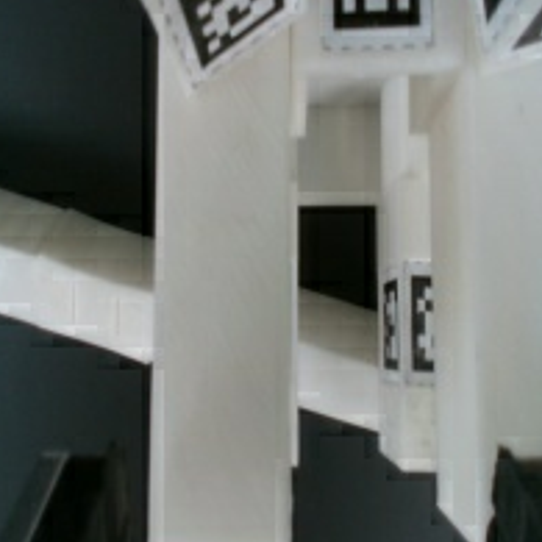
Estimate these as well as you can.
Work out how far the point at 401,407 is from the point at 326,540. Give it in centimeters.
Estimated: 11.9 centimeters.
Work out how far the point at 440,232 is from the point at 379,507. Give it in centimeters.
Estimated: 16.1 centimeters.
Work out how far the point at 357,232 is from the point at 532,1. Give it in centimeters.
Estimated: 13.5 centimeters.
Is it the point at 101,173 or the point at 532,1 that's closer to the camera?
Should be the point at 532,1.
i need the depth for the point at 357,232
Give it in centimeters.
21.3 centimeters, roughly.
